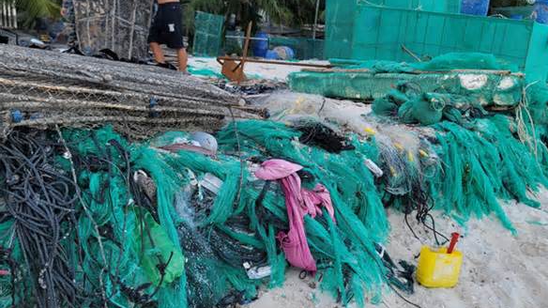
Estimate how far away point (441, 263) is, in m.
2.69
